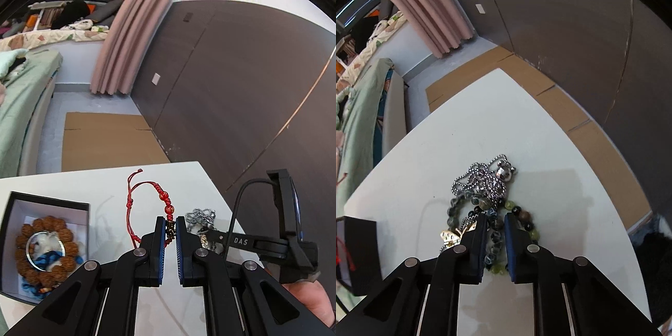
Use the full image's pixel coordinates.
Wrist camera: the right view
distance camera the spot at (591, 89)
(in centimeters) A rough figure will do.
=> ~48 cm
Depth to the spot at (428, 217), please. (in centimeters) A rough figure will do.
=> ~15 cm
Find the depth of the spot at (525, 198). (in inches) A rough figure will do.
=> ~5 in
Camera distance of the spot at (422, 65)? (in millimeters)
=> ~1169 mm
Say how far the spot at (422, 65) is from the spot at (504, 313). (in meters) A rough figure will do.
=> ~1.75 m
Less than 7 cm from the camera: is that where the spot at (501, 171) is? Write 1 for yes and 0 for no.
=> 0
